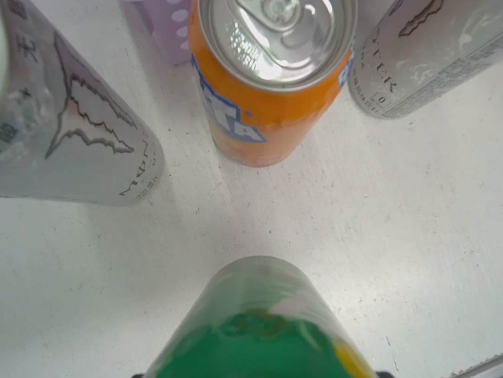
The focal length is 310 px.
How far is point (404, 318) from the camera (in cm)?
22.7
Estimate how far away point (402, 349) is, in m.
0.226
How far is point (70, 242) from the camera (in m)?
0.209
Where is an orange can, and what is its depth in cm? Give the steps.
Position in the image: (276, 0)
Edges: (188, 34), (351, 53)
Size in the image = √((351 - 188)² + (53 - 34)²) = 164 px
Physical size ≈ 5.8 cm
Depth = focal length · physical size / size in the image = 310 · 5.8 / 164 = 11.0 cm
